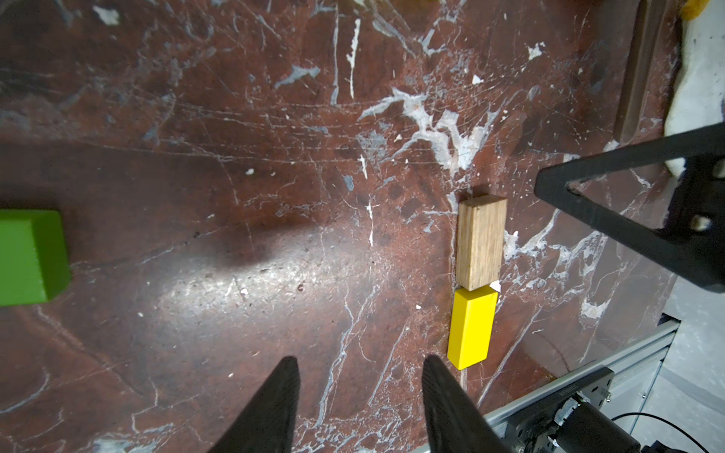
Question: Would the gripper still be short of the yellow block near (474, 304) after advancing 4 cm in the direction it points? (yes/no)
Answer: Yes

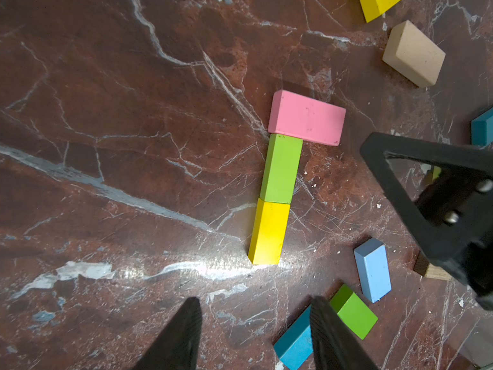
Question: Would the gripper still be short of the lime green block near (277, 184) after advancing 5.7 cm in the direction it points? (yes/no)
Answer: Yes

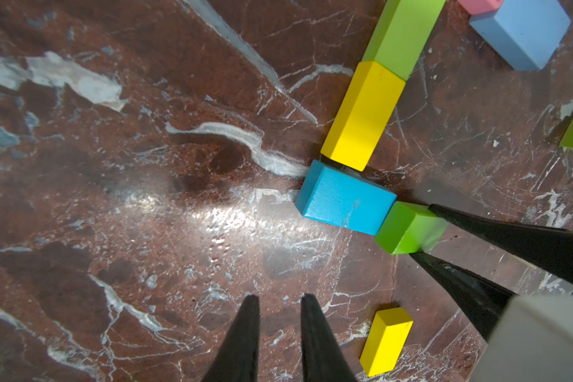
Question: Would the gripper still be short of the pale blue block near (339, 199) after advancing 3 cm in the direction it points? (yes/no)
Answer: Yes

